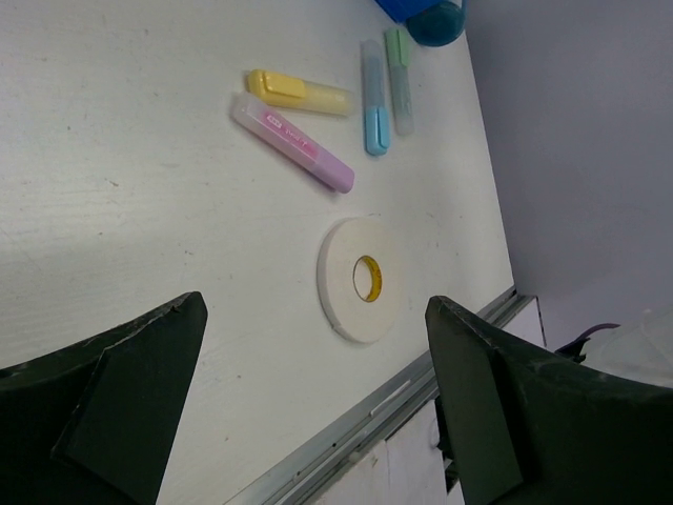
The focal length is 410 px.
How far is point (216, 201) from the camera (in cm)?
27.1
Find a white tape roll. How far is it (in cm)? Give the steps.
Pixel: (361, 239)
Opposite edges: (360, 218), (360, 341)
Size in the image = 341 - 218 = 123 px
Real size ≈ 10.8 cm
Distance from the camera = focal length · real size / size in the image = 410 · 10.8 / 123 = 36.0 cm
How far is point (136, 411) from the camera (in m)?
0.10
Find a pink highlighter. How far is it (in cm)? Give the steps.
Pixel: (250, 113)
Opposite edges: (285, 155), (301, 132)
Size in the image = √((301 - 285)² + (155 - 132)²) = 28 px
Real size ≈ 2.1 cm
Distance from the camera = focal length · real size / size in the image = 410 · 2.1 / 28 = 30.8 cm
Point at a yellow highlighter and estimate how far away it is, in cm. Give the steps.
Pixel: (279, 89)
Opposite edges: (296, 107), (303, 80)
Size in the image = √((303 - 296)² + (107 - 80)²) = 28 px
Real size ≈ 2.1 cm
Distance from the camera = focal length · real size / size in the image = 410 · 2.1 / 28 = 30.8 cm
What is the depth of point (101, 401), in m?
0.09
